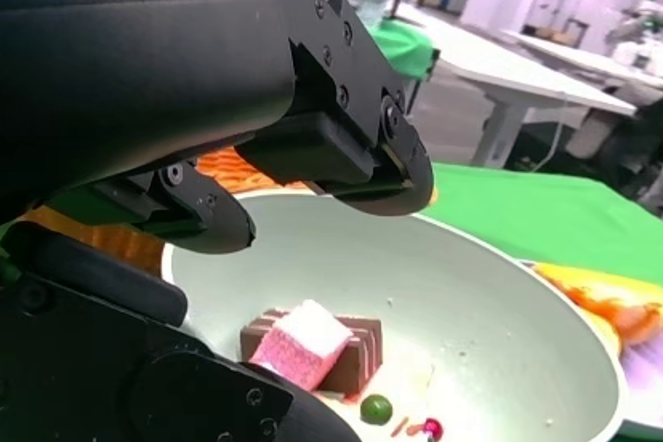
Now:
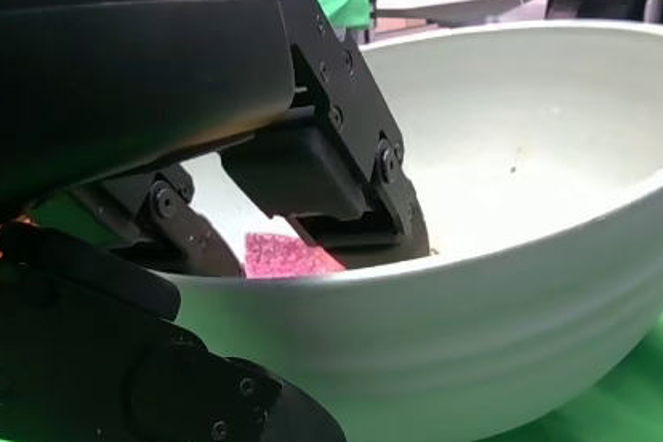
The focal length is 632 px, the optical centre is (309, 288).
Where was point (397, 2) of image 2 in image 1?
[457, 64]
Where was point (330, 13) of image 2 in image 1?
[393, 58]
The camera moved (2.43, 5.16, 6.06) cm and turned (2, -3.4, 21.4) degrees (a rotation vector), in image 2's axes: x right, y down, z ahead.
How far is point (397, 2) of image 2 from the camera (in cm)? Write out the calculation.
Match in image 1: (457, 64)
Lens distortion: small
Corrected for the turn = (457, 64) rotated by (-2, 3.4, -21.4) degrees = (406, 40)
Disparity in y = 40 - 2 = 38 px
Pixels from centre = 40 - 288 = -248 px
Depth = (focal length * move down - pixels from centre * move ahead) / disparity = (632 * 5.16 - (-248) * 6.06) / 38 = (3261.12 - (-1502.88)) / 38 = 4764 / 38 = 125.4 cm
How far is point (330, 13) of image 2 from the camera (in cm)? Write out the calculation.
Match in image 1: (393, 58)
Lens distortion: small
Corrected for the turn = (393, 58) rotated by (-2, 3.4, -21.4) degrees = (344, 60)
Disparity in y = 60 - 13 = 47 px
Pixels from centre = 60 - 288 = -228 px
Depth = (focal length * move down - pixels from centre * move ahead) / disparity = (632 * 5.16 - (-228) * 6.06) / 47 = (3261.12 - (-1381.68)) / 47 = 4642.8 / 47 = 98.8 cm
